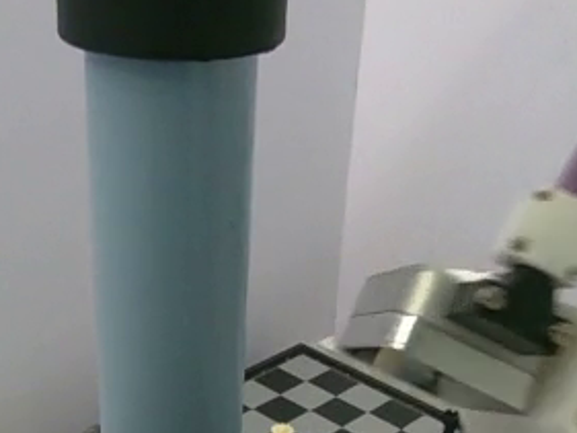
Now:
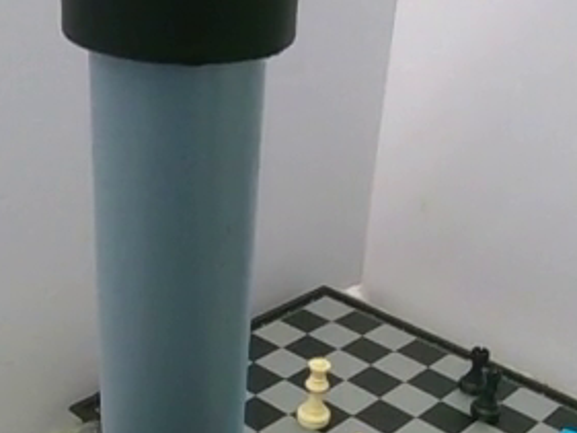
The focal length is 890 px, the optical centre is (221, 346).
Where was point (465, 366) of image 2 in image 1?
[437, 428]
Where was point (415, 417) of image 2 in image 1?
out of view
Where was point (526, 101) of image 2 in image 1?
[492, 165]
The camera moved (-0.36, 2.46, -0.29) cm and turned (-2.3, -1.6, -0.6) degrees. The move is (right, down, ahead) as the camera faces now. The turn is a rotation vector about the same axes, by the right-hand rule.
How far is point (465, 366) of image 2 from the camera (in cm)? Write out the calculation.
In image 1: (437, 428)
Lens distortion: small
Without the rotation = (437, 428) rotated by (2.3, 1.6, 0.6) degrees = (462, 395)
Disparity in y = 395 - 366 = 29 px
Pixels from centre = 395 - 346 = 49 px
Depth = (focal length * move down - pixels from centre * move ahead) / disparity = (890 * 2.46 - 49 * (-0.29)) / 29 = (2189.4 - (-14.21)) / 29 = 2203.61 / 29 = 76.0 cm
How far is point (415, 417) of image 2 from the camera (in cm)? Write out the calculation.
In image 1: out of view, so can't triangulate
Estimated depth: about 69.6 cm
